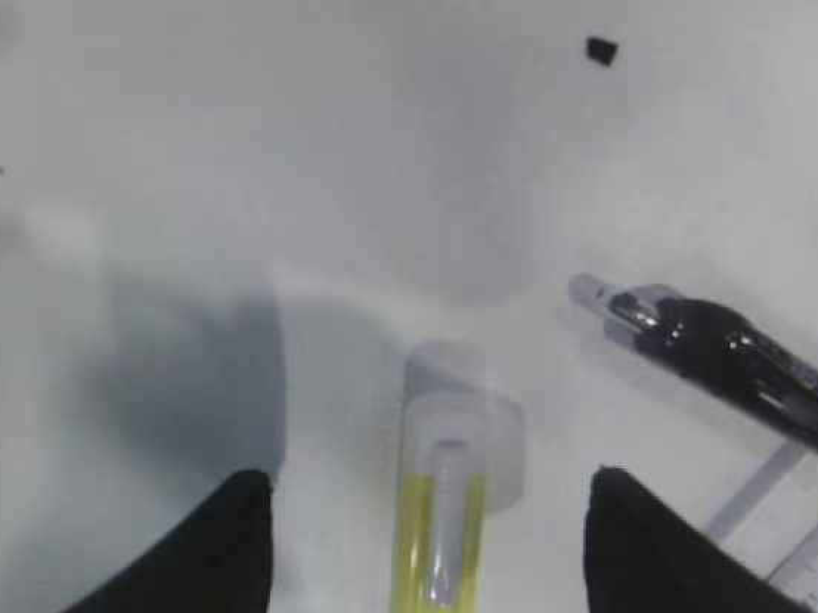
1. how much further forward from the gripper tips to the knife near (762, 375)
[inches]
Along where the gripper points, the separation between its tips and the knife near (762, 375) is 0.6 inches.
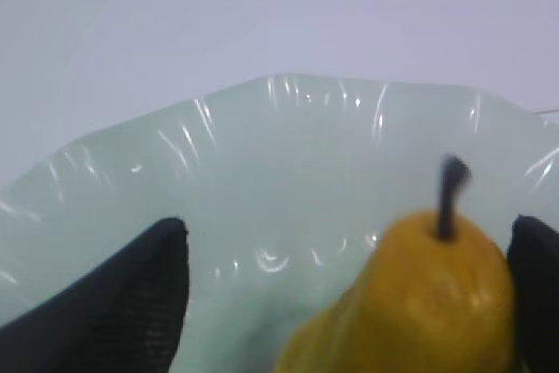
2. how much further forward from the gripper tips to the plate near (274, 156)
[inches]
Along where the gripper points, the separation between its tips and the plate near (274, 156) is 2.7 inches.
